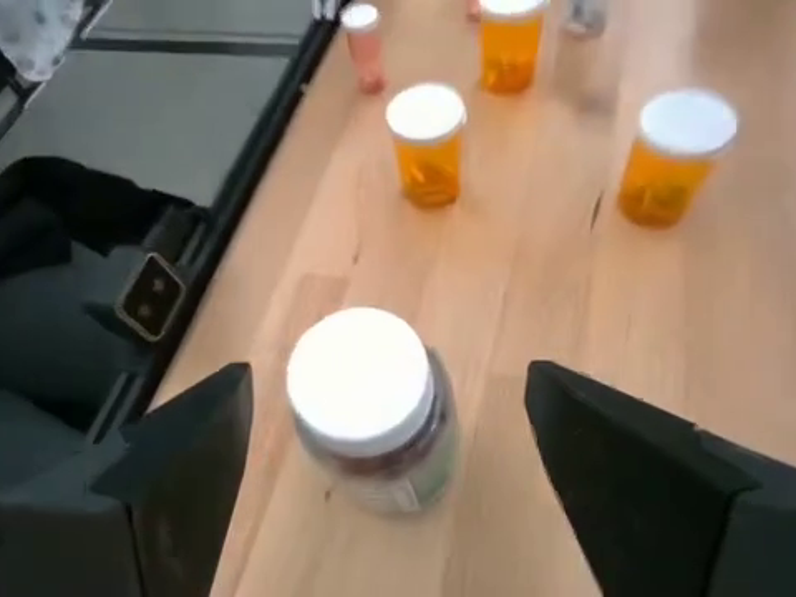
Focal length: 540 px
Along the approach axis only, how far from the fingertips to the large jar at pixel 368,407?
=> 2.1 inches.
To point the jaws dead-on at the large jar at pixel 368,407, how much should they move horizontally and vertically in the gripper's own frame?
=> Left 0.2 inches, down 1.5 inches.
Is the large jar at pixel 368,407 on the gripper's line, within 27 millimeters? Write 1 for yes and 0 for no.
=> 0
